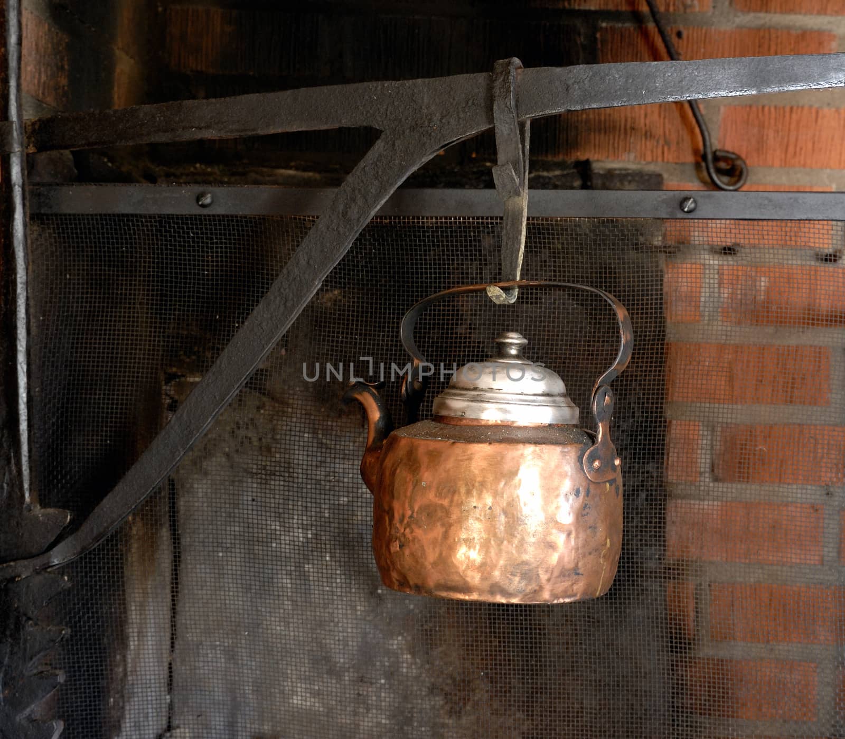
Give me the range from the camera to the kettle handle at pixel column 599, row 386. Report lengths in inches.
37.8
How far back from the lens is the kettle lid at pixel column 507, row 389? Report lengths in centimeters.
96.7
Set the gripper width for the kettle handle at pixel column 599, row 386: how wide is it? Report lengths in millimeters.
176
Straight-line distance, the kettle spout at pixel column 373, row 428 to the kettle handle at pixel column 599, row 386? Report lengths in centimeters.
20.8
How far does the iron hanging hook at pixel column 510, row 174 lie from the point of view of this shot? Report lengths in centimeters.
96.0
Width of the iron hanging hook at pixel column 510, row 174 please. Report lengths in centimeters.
2.7
